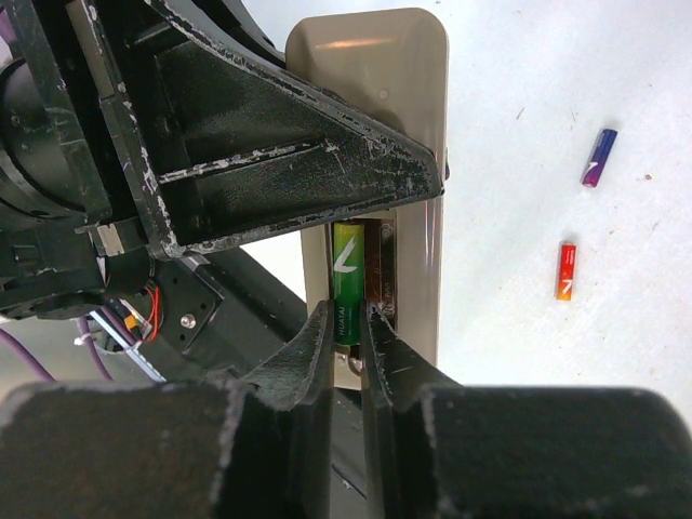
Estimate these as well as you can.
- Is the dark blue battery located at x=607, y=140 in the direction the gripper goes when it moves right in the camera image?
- Yes
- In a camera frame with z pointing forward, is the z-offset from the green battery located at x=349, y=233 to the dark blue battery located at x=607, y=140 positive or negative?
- Positive
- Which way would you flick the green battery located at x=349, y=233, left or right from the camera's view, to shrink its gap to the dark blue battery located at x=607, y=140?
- Right
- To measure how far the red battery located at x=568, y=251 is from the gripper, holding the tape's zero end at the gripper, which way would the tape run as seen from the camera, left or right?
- Right
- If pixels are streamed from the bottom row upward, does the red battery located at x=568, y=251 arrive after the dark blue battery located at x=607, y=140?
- No
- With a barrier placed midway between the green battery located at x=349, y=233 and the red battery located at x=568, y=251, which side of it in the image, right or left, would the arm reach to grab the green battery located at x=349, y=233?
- Left
